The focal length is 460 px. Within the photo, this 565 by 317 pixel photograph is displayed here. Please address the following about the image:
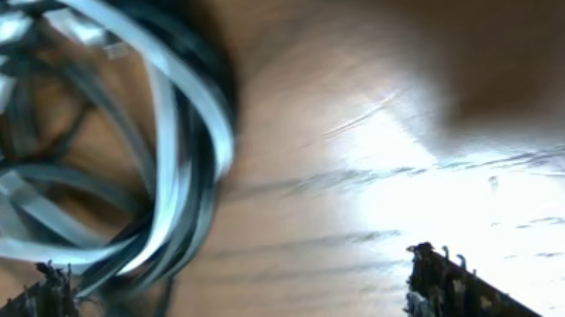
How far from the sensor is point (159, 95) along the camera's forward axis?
0.134m

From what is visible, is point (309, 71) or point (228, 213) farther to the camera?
point (228, 213)

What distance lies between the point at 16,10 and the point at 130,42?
43mm

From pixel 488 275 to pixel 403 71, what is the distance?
63 mm

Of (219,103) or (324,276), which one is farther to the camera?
(324,276)

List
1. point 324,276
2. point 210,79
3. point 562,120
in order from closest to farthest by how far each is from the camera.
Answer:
point 562,120 < point 210,79 < point 324,276

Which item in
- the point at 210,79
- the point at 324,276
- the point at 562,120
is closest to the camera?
the point at 562,120

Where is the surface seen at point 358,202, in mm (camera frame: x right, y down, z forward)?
(22, 13, 138)

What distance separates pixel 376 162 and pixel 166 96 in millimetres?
63

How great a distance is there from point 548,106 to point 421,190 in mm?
36

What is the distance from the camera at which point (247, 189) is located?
15.0 centimetres

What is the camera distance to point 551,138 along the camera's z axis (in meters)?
0.114

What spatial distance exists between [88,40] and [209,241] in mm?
82

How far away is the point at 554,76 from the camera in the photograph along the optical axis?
0.353 ft

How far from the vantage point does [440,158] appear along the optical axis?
0.124 m

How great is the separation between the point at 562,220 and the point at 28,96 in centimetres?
17.2

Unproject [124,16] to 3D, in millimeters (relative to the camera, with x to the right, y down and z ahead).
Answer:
(-45, -41, 124)

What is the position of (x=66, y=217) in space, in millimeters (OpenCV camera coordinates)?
(-87, 24, 176)

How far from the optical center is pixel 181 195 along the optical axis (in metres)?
0.145

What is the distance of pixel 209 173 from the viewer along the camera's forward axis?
14.7 cm

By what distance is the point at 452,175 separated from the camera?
12.5 cm

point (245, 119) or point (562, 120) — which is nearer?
point (562, 120)

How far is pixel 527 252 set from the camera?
12.8 centimetres
